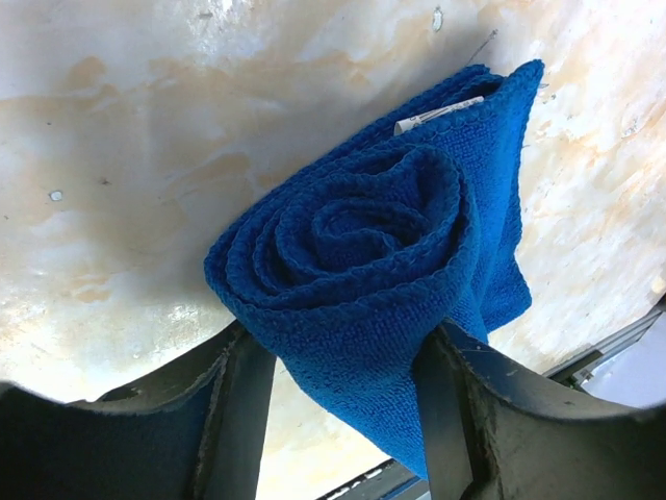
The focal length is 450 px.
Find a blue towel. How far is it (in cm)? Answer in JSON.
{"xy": [368, 252], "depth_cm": 11.7}
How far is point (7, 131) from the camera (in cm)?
8.1
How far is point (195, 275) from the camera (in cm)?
12.6
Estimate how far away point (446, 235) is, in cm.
11.3
